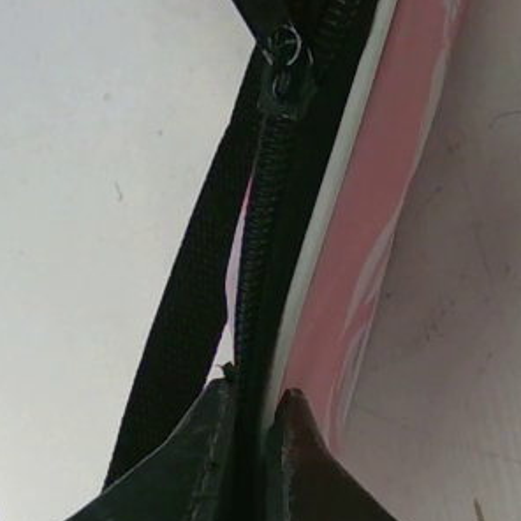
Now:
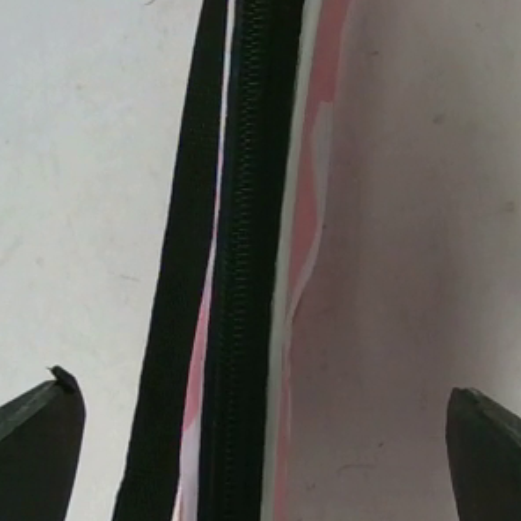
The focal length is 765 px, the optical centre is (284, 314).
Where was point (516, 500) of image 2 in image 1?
on the gripper
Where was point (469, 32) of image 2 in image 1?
out of view
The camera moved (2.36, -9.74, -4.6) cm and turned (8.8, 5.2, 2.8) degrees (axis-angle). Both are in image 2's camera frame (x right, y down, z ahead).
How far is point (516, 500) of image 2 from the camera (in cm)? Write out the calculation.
In image 1: it moves with the camera, so can't triangulate
Estimated depth ~ 10.3 cm
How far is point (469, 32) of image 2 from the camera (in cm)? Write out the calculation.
In image 1: out of view, so can't triangulate
Estimated depth ~ 28.5 cm
